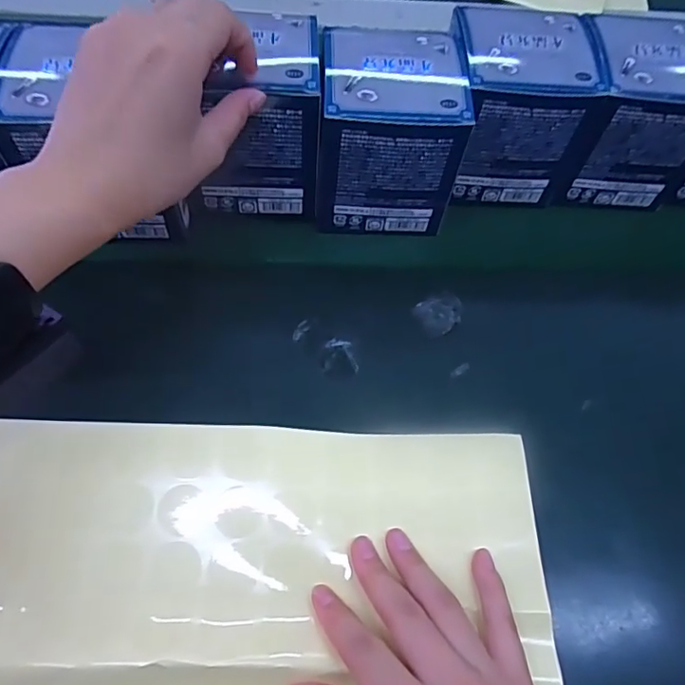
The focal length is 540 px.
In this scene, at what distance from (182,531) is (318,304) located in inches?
5.85

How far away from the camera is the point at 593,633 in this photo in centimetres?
25.1

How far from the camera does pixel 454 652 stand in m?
0.216

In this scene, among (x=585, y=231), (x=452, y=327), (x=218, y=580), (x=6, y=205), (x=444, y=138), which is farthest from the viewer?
(x=585, y=231)

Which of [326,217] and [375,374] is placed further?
[326,217]

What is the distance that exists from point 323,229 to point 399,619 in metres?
0.233

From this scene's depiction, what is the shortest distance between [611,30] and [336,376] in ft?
0.891

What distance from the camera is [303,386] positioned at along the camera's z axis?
0.306 m

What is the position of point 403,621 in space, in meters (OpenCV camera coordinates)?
(0.026, 0.118, 0.229)

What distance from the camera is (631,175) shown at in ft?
1.175

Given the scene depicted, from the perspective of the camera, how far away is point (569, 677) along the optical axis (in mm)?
239

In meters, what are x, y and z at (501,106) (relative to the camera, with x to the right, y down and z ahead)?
(0.092, -0.136, 0.311)

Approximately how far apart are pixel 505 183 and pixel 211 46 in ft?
0.704

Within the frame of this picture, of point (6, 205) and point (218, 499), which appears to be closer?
point (6, 205)

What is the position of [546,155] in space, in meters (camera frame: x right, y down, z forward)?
(0.129, -0.119, 0.342)

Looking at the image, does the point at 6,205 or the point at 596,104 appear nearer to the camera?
the point at 6,205

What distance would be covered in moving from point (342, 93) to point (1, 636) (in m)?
0.304

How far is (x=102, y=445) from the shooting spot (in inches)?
10.71

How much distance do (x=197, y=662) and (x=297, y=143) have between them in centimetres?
26.5

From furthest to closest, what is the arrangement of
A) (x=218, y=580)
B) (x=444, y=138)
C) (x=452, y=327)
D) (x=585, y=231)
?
(x=585, y=231)
(x=452, y=327)
(x=444, y=138)
(x=218, y=580)

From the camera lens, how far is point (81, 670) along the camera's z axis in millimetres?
228

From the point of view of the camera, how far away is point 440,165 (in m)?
0.311

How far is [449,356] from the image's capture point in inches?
12.45
